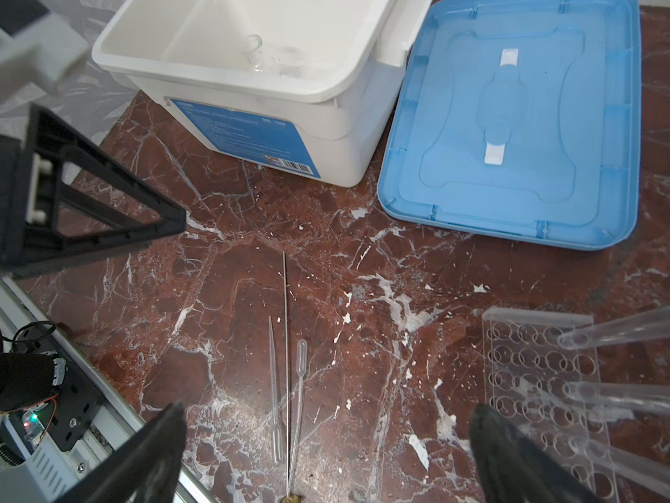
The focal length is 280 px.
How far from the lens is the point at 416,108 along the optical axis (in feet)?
1.26

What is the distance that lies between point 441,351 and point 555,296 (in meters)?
0.12

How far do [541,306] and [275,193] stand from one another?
1.102ft

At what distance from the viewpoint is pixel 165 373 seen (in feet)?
1.15

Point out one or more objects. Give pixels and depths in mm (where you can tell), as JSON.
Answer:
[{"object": "white tub", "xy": [323, 117], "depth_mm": 250}, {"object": "small beaker", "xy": [256, 52]}]

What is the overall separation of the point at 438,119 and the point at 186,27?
361 millimetres

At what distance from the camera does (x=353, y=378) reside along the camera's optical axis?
0.30 metres

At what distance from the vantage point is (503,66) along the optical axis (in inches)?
14.81

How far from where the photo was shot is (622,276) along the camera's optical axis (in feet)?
0.91

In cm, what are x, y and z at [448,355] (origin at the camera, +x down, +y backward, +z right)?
(9.7, -28.7, 11.2)

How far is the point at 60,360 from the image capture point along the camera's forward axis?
0.37 meters

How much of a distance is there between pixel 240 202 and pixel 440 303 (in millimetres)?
298

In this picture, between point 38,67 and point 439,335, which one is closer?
point 38,67

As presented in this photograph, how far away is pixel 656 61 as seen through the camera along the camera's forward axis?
1.110ft

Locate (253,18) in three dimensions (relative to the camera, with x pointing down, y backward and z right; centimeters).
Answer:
(-34.1, -44.0, -12.9)

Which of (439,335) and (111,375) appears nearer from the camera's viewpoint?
(439,335)

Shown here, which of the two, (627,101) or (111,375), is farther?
(111,375)

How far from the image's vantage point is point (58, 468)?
1.104 ft
